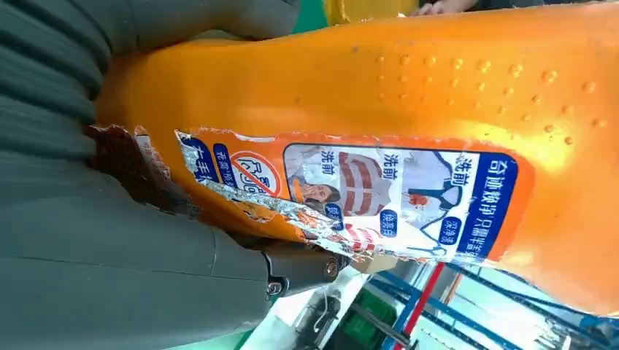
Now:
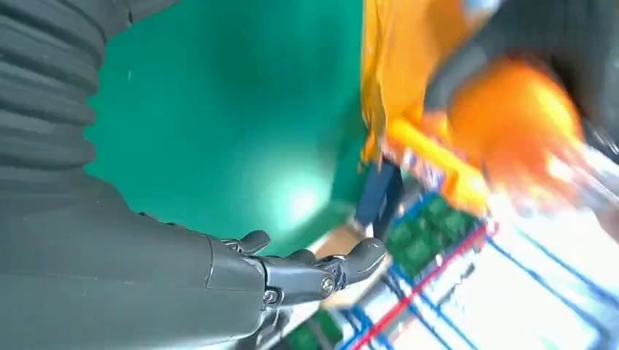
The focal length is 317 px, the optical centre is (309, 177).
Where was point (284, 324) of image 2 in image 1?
[335, 308]
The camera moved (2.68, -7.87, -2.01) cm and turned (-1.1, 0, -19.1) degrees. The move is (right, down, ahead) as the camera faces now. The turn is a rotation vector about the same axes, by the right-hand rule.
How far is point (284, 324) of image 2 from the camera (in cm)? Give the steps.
Match in image 1: (335, 308)
Lens distortion: small
Without the rotation = (335, 308) rotated by (1.1, 0, 19.1) degrees = (292, 302)
Disparity in y = 302 - 324 = -22 px
Pixels from centre = 302 - 177 = 125 px
Depth = (focal length * move down - pixels from centre * move ahead) / disparity = (317 * (-7.87) - 125 * (-2.01)) / (-22) = (-2494.79 - (-251.25)) / (-22) = -2243.54 / (-22) = 102.0 cm
